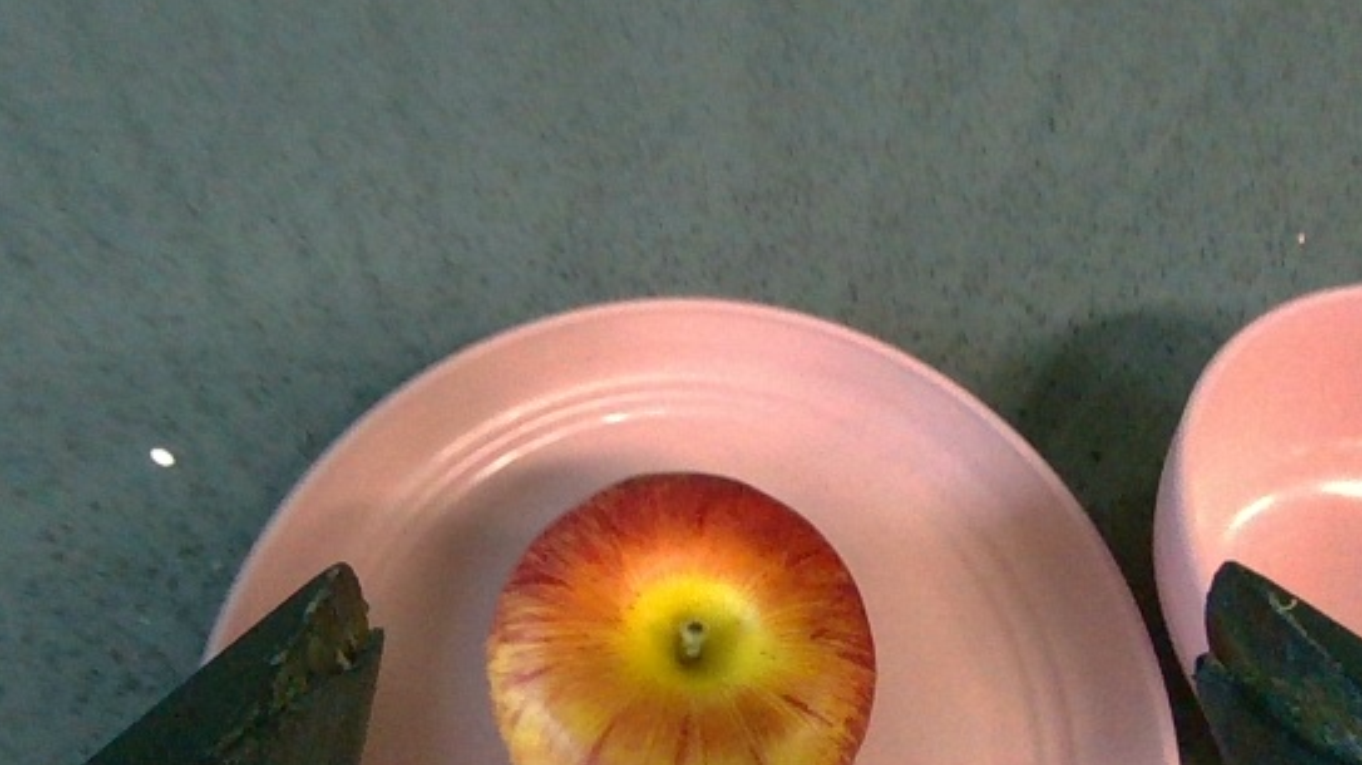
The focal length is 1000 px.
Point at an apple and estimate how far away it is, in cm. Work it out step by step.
Pixel: (683, 648)
Edges: (490, 679), (874, 679)
Apparent size = 874 − 490 = 384 px
Actual size ≈ 6.6 cm
Distance from the camera = focal length × actual size / apparent size = 1000 × 6.6 / 384 = 17.2 cm
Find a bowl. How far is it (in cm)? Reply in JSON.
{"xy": [1323, 467], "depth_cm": 25.8}
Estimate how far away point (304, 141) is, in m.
0.325
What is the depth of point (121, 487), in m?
0.254
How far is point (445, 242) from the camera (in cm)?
30.3
